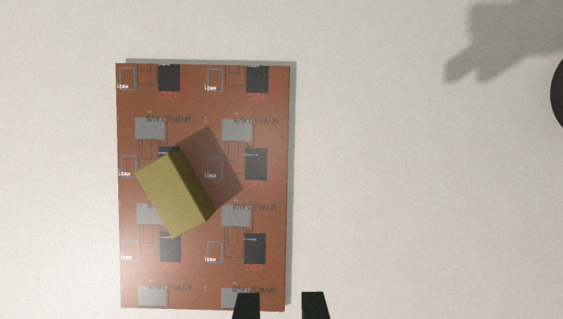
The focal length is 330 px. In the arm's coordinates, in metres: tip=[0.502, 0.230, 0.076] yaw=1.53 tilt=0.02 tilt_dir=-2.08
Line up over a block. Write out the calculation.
Block: at (176, 193)
Going straight down, the gripper lands at: (283, 204)
Gap right in the image ≈ -0.079 m
Gap up in the image ≈ 0.018 m
Image right, in the arm's axes = (cos(yaw), sin(yaw)) = (cos(1.53), sin(1.53)) = (0.041, 0.999)
Image up, in the arm's axes = (-sin(yaw), cos(yaw)) = (-0.999, 0.041)
Move = gap right × image right + gap up × image up = -0.079 × (0.041, 0.999) + 0.018 × (-0.999, 0.041) = (-0.021, -0.078) m
Goal = tip + move = (0.502, 0.230) + (-0.021, -0.078) = (0.481, 0.152) m
Distance to move = √((-0.021)² + (-0.078)²) = 0.081 m
Lined up before moving (within 0.02 m)? 0.081 ≥ 0.02, so no
